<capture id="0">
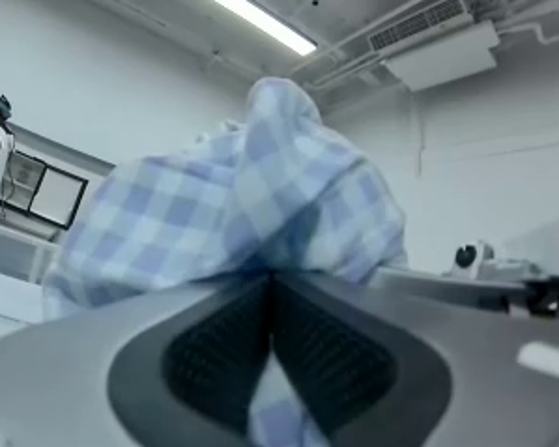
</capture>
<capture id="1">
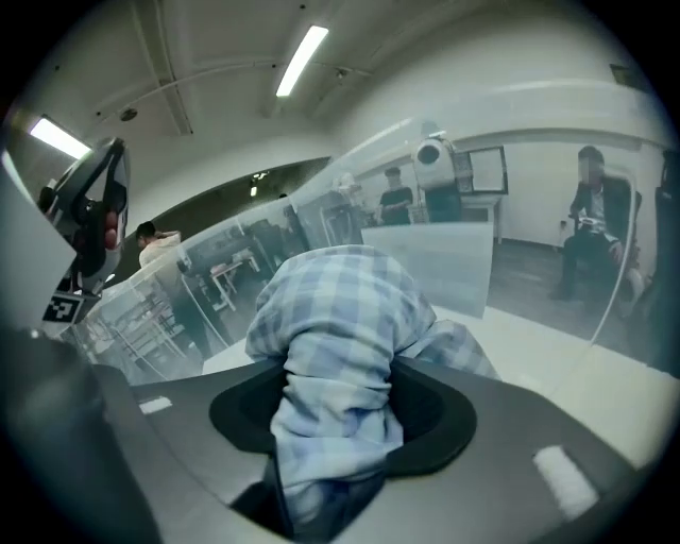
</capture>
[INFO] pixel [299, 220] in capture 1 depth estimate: 0.36 m
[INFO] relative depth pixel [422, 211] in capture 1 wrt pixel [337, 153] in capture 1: -3.16 m
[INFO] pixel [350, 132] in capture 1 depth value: 2.69 m
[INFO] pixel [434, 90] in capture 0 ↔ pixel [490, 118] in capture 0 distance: 0.68 m
